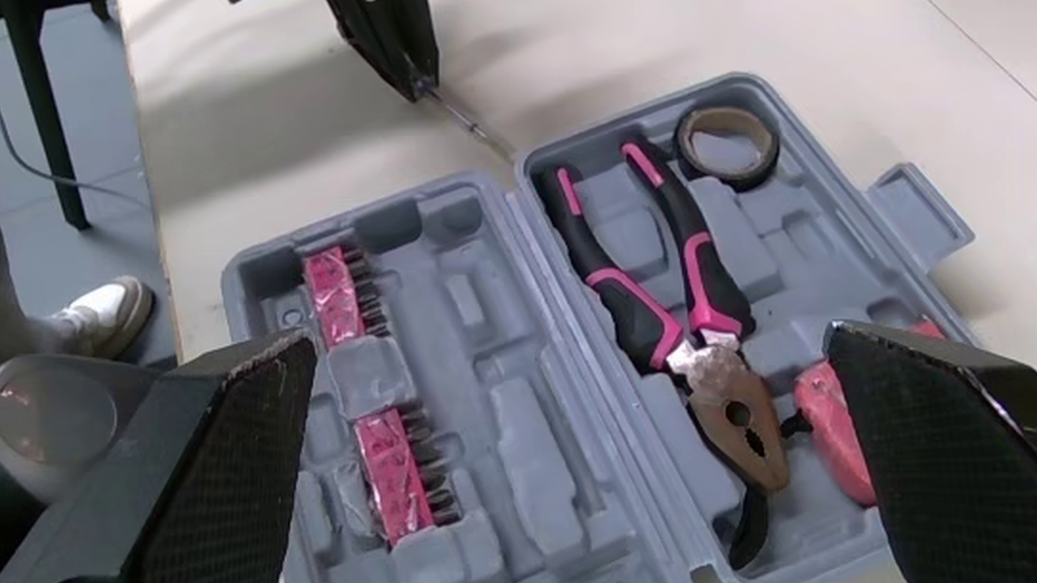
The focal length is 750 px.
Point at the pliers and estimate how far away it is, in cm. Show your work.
Pixel: (726, 394)
Edge pixels: (623, 350), (740, 289)
Span in the image = √((740 - 623)² + (350 - 289)²) = 132 px
Physical span ≈ 4.8 cm
Depth = focal length × physical span / span in the image = 750 × 4.8 / 132 = 27.3 cm
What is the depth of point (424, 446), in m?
0.265
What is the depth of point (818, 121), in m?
0.336
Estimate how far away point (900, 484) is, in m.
0.086
